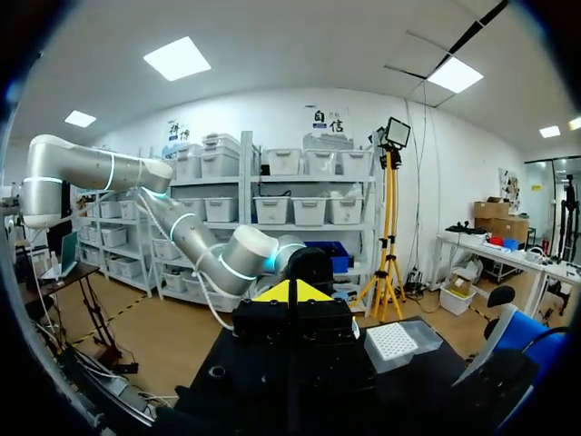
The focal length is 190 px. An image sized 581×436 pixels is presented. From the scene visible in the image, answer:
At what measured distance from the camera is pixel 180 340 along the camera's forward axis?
45.24 inches

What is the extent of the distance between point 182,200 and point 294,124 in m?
1.515

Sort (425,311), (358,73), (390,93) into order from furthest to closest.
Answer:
(390,93), (358,73), (425,311)

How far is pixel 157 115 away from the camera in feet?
7.037

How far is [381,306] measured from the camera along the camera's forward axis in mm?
1806

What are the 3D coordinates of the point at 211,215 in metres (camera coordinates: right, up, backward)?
(-0.791, -0.032, -1.700)

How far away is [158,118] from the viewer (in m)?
2.146

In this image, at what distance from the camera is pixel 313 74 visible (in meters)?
1.807

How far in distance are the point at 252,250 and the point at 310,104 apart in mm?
2231

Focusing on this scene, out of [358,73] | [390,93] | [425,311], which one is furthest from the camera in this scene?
[390,93]

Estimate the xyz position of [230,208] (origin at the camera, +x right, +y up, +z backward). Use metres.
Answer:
(-0.594, 0.036, -1.704)

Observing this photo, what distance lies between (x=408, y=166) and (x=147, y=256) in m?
3.634

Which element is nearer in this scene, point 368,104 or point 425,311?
point 425,311

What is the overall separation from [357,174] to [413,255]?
1456mm

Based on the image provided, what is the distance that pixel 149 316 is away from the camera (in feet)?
4.394

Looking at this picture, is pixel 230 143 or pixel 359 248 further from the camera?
pixel 359 248

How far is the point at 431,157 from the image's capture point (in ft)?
6.864

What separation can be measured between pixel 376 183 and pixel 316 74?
1452 millimetres

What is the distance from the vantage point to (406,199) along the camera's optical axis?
2.103 m

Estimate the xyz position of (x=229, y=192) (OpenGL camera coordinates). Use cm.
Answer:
(-73.4, 22.8, -206.7)

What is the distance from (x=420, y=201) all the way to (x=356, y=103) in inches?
59.96

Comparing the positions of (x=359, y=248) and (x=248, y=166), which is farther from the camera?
(x=359, y=248)

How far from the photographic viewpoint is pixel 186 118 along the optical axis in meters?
2.137
